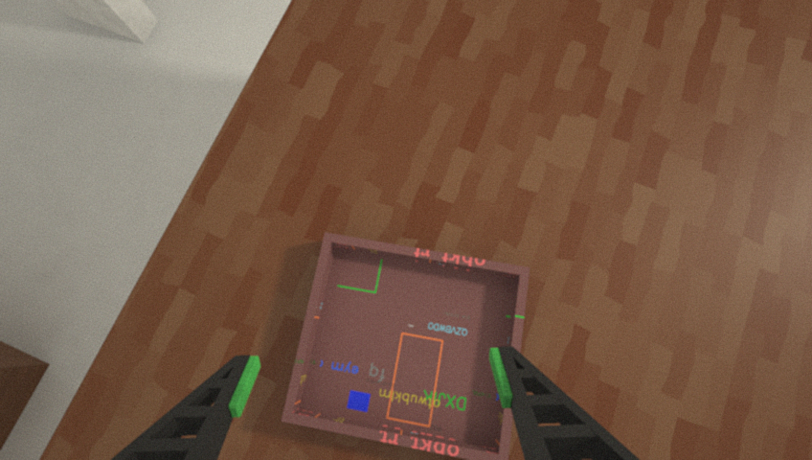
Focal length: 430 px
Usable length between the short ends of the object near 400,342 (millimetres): 144 mm
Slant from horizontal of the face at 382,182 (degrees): 0°
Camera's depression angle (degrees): 76°
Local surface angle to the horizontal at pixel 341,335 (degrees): 0°
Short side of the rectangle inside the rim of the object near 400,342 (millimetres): 123 mm
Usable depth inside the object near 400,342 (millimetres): 16 mm
